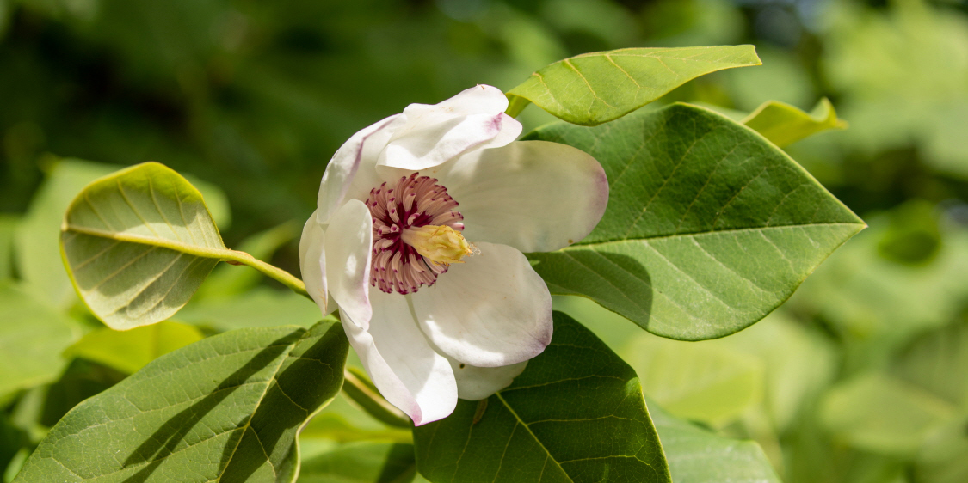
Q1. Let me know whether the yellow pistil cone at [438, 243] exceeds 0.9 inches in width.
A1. Nope.

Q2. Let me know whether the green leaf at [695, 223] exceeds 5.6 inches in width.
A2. Nope.

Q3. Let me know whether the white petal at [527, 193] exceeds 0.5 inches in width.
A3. Yep.

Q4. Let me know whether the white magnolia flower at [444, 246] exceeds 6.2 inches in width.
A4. Nope.

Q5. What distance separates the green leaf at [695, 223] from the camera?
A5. Around 240 millimetres.

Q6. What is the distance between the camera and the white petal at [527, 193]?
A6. Around 232 millimetres.

